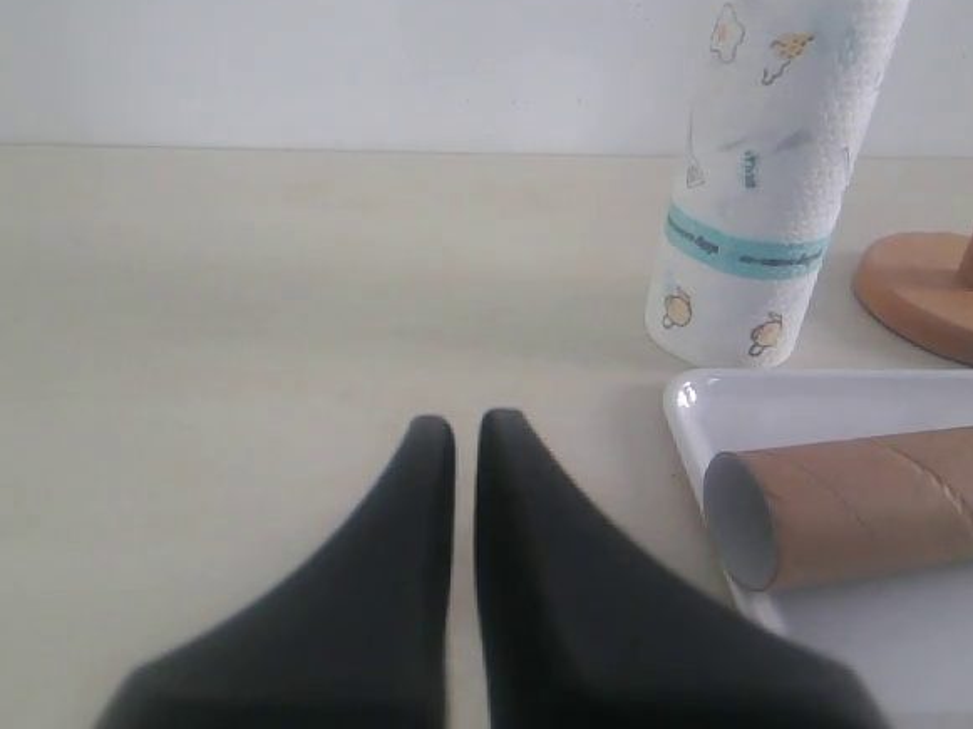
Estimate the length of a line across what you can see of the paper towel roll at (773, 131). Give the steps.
Actual size: about 7.8 cm
Endpoints: (691, 103), (855, 159)
Size in the image = sqrt((855 - 691)^2 + (159 - 103)^2) = 173 px
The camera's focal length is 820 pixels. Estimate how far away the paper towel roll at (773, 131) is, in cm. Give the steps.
Distance = focal length * actual size / size in the image = 820 * 7.8 / 173 = 37.0 cm
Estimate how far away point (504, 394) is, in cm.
40.9
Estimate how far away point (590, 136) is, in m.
0.674
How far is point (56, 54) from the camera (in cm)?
61.9
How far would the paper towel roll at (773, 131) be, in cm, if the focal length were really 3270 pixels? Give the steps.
Distance = focal length * actual size / size in the image = 3270 * 7.8 / 173 = 147.4 cm
